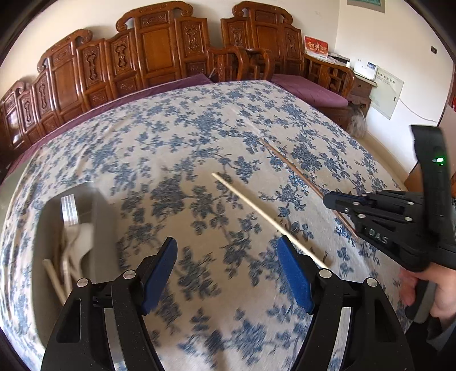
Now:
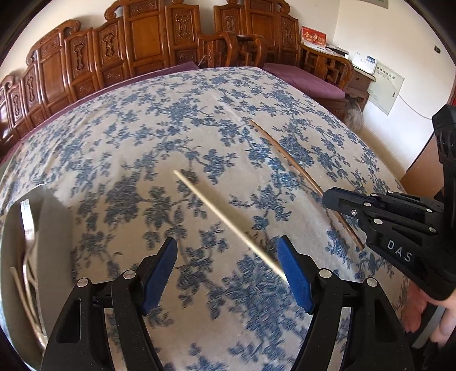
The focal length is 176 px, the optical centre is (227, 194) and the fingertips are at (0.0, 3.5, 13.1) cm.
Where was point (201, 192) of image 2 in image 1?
[236, 190]
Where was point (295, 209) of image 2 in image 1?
[308, 202]
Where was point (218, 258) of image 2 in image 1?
[255, 238]
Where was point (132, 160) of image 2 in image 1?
[172, 164]
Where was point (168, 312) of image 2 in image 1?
[216, 283]
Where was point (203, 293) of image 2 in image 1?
[244, 265]
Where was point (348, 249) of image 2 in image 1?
[352, 232]
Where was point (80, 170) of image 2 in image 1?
[117, 172]
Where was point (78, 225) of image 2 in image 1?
[123, 219]
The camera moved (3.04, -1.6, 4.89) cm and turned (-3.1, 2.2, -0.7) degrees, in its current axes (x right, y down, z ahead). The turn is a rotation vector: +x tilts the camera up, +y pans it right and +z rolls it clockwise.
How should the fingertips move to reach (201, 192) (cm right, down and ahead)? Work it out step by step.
Match in image 1: (236, 190)
Lens distortion: small
Corrected for the turn = (236, 190) rotated by (3.1, -2.2, 0.7) degrees = (229, 181)
Parallax in x = 229 - 201 = 28 px
Pixels from centre = 229 - 227 = 2 px
Depth = (focal length * move right - pixels from centre * move ahead) / parallax = (176 * 3.04 - 2 * 4.89) / 28 = (535.04 - 9.78) / 28 = 525.26 / 28 = 18.8 cm
Right of the camera = (x - centre x) * depth / focal length = (201 - 227) * 18.8 / 176 = -2.8 cm
Down from the camera = (y - centre y) * depth / focal length = (192 - 194) * 18.8 / 176 = -0.2 cm
From the fingertips = (right, down, depth) - fingertips = (-2.8, -0.2, 18.8) - (0.0, 3.5, 13.1) = (-2.8, -3.7, 5.7) cm
Between the fingers? no
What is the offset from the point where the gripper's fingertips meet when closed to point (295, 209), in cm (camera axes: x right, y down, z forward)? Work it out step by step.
Match in image 1: (308, 202)
Lens distortion: small
Corrected for the turn = (308, 202) rotated by (3.1, -2.2, 0.7) degrees = (300, 193)
Parallax in y = 193 - 209 = -16 px
Pixels from centre = 193 - 194 = -1 px
Depth = (focal length * move down - pixels from centre * move ahead) / parallax = (176 * (-1.6) - (-1) * 4.89) / (-16) = (-281.6 - (-4.89)) / (-16) = -276.71 / (-16) = 17.3 cm
Right of the camera: about 7.0 cm
Down from the camera: about 1.6 cm
From the fingertips = (right, down, depth) - fingertips = (7.0, 1.6, 17.3) - (0.0, 3.5, 13.1) = (7.0, -1.9, 4.2) cm
Between the fingers? no
